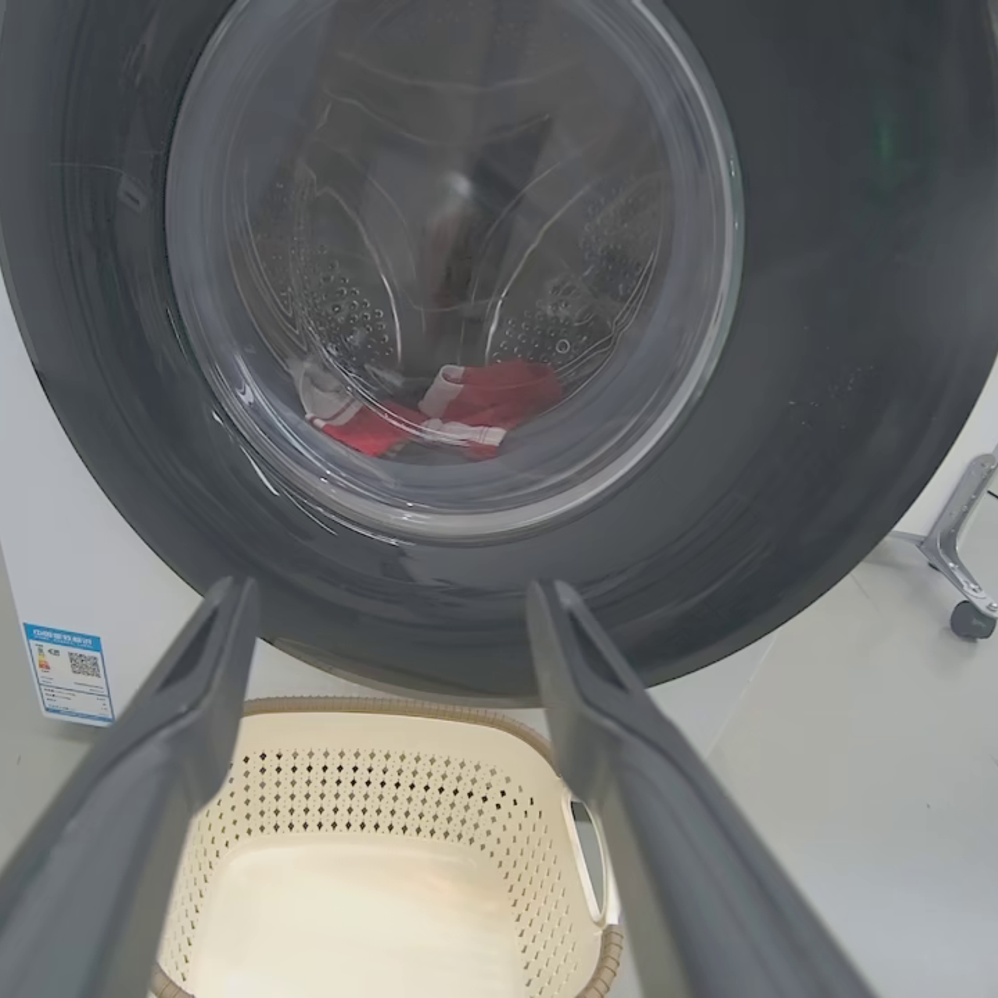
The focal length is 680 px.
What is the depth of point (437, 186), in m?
0.398
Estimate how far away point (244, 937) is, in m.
0.489
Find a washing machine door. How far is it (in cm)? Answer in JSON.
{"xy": [833, 347], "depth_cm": 33.0}
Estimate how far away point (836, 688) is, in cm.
83.9
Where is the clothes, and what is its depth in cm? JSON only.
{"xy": [474, 402], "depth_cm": 47.6}
